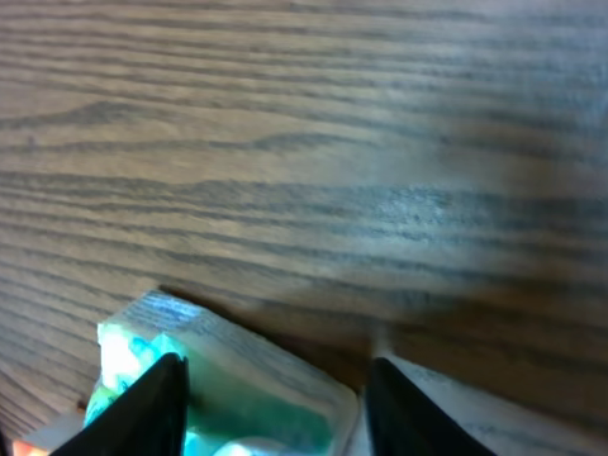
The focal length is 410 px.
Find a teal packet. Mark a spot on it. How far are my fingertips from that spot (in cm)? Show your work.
Where the fingertips would meet: at (285, 377), depth ~ 9.5 cm
Teal packet: at (271, 409), depth ~ 9.7 cm
Ahead = object depth - fingertip depth = 9.7 - 9.5 = 0.2 cm
Right of the fingertips ~ -0.3 cm
Down from the fingertips ~ 0.9 cm
Straight-line distance = sqrt(ahead**2 + right**2 + down**2) = sqrt(0.2**2 + (-0.3)**2 + 0.9**2) = 1.0 cm
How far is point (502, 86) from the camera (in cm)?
8.8
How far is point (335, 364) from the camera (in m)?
0.11
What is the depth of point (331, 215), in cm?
10.8
